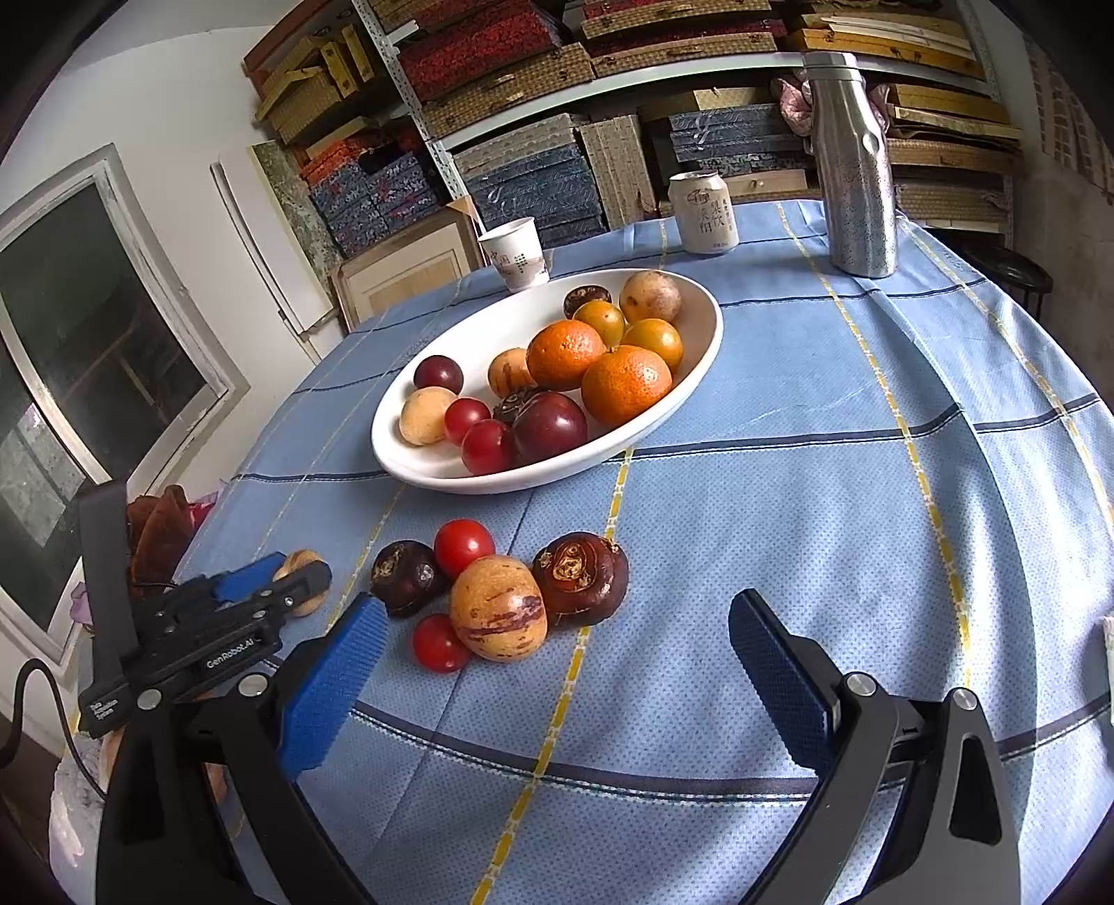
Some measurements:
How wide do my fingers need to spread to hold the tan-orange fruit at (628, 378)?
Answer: approximately 4.6 centimeters
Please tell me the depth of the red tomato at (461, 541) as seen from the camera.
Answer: approximately 19.4 centimeters
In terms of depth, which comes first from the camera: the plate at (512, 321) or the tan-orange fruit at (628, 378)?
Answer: the tan-orange fruit
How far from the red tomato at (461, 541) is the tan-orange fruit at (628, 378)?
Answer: approximately 11.1 centimeters
